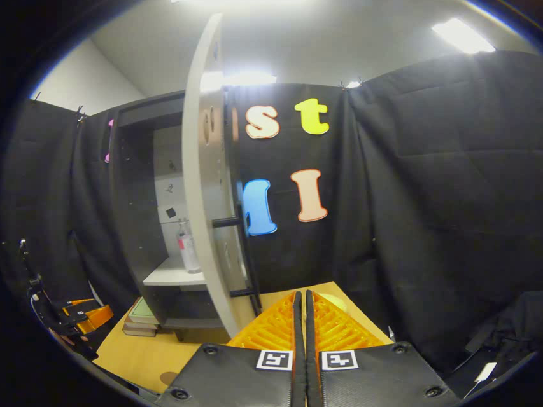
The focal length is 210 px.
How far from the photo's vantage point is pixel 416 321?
684 mm

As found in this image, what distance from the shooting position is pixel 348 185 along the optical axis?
106.3cm

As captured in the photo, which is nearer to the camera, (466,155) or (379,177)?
(466,155)

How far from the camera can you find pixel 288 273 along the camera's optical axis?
1036 millimetres

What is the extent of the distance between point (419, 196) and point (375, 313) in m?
0.826

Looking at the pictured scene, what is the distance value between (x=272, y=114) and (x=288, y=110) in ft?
0.343

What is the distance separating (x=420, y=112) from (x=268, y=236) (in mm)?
1035

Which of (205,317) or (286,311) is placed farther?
(205,317)

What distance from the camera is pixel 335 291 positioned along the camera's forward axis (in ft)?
2.868

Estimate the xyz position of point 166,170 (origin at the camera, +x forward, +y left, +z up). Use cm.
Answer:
(69.4, 40.3, 14.1)

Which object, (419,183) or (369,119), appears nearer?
(419,183)

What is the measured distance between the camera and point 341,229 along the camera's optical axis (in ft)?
3.513

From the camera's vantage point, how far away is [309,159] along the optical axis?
108.1 centimetres

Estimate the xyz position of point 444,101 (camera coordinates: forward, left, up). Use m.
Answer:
(0.546, -0.741, 0.543)

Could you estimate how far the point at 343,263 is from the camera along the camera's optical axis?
42.23 inches

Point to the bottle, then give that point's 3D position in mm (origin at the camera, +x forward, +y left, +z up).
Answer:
[187, 250], at (586, 268, -163)

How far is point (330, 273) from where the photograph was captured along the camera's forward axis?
43.05 inches

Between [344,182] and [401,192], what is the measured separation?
0.330m
